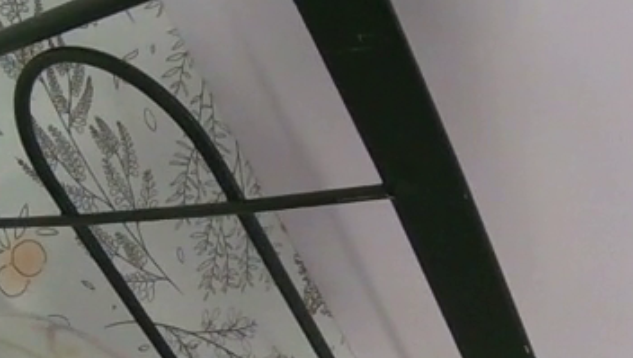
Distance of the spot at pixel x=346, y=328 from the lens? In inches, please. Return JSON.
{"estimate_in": 13.2}

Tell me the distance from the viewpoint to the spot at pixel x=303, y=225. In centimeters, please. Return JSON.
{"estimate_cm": 31.2}

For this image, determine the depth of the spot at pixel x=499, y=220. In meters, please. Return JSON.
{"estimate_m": 0.245}

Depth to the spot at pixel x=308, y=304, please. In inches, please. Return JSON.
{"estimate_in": 12.6}

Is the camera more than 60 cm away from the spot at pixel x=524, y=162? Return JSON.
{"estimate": false}

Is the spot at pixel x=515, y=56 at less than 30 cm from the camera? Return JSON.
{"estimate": true}

